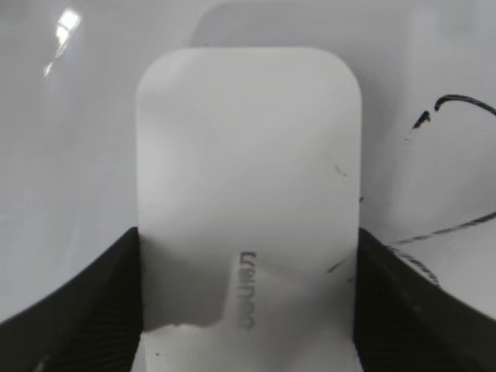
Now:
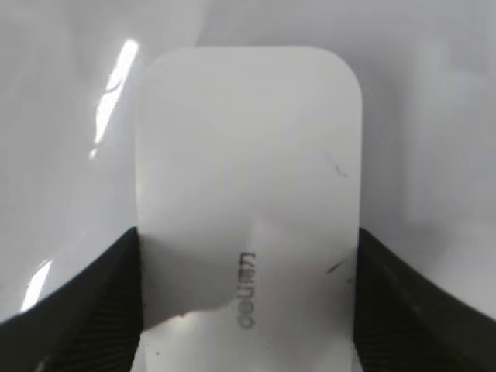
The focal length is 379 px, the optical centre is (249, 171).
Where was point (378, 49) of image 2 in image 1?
[386, 63]
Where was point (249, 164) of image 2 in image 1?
[270, 156]
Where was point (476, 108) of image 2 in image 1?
[462, 132]
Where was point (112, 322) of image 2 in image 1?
on the gripper
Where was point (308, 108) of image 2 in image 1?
[333, 108]
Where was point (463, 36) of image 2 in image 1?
[461, 65]
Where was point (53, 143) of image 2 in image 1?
[24, 108]
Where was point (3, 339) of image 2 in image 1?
on the gripper
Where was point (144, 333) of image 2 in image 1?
moved
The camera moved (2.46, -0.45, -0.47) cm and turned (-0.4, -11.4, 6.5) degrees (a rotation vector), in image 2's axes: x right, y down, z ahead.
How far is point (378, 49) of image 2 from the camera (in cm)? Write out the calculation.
Match in image 1: (386, 63)
Lens distortion: small
Without the rotation = (386, 63) rotated by (0.4, 11.4, -6.5) degrees = (464, 29)
Parallax in x = 464 - 378 = 86 px
Pixels from centre = 464 - 249 = 215 px
Depth = (focal length * move right - pixels from centre * move ahead) / parallax = (379 * 2.46 - 215 * (-0.47)) / 86 = (932.34 - (-101.05)) / 86 = 1033.39 / 86 = 12.0 cm
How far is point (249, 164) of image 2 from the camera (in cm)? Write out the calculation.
Match in image 1: (270, 156)
Lens distortion: small
Without the rotation = (270, 156) rotated by (0.4, 11.4, -6.5) degrees = (345, 146)
Parallax in x = 345 - 249 = 96 px
Pixels from centre = 345 - 249 = 96 px
Depth = (focal length * move right - pixels from centre * move ahead) / parallax = (379 * 2.46 - 96 * (-0.47)) / 96 = (932.34 - (-45.12)) / 96 = 977.46 / 96 = 10.2 cm
